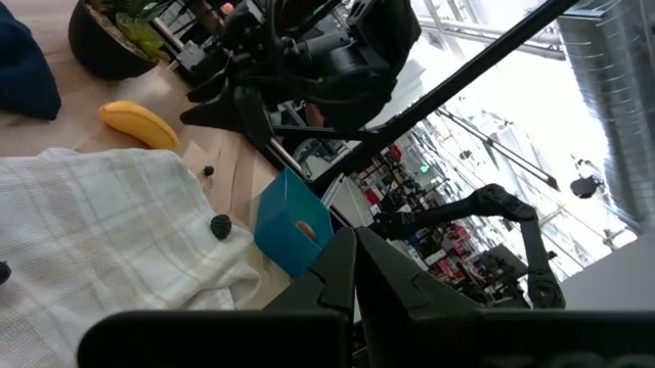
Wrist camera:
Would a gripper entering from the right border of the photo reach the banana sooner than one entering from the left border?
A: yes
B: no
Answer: B
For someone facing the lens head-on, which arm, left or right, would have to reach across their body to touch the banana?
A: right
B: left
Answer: B
